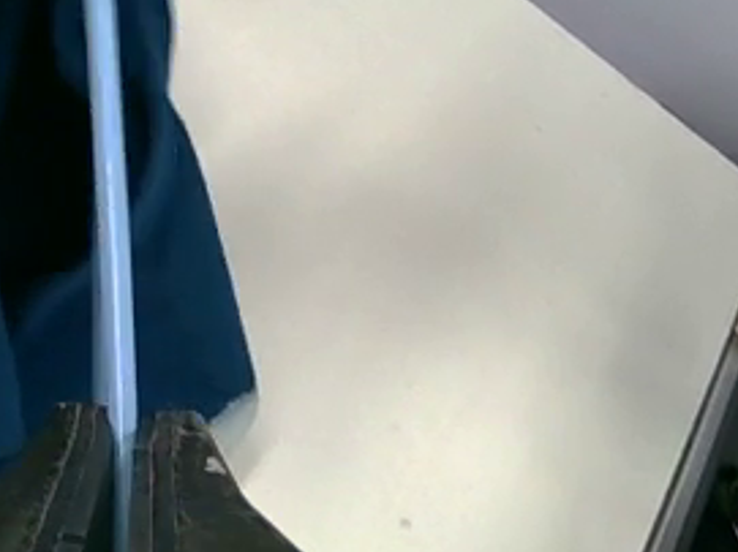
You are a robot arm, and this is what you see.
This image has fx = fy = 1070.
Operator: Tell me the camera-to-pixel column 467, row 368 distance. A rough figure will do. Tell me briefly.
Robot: About 0.49 m.
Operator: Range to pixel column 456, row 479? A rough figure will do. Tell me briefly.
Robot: Somewhere near 0.45 m.
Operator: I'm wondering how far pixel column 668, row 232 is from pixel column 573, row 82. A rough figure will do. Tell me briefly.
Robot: Straight line: 0.11 m.
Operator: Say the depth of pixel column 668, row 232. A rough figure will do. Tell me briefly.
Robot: About 0.63 m from the camera.
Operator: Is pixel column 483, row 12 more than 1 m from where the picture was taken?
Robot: no
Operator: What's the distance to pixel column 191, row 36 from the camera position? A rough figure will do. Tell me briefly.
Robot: I'd estimate 0.52 m.
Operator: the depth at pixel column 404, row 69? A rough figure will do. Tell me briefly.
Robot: I'd say 0.59 m.
